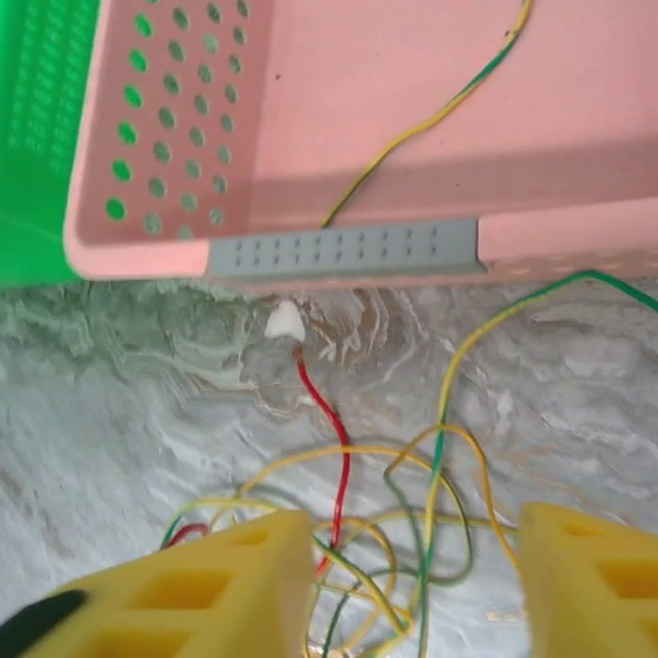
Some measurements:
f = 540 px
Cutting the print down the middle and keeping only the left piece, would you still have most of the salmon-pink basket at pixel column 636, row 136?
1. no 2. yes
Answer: 1.
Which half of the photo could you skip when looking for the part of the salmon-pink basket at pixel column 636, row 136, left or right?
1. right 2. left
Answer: 2.
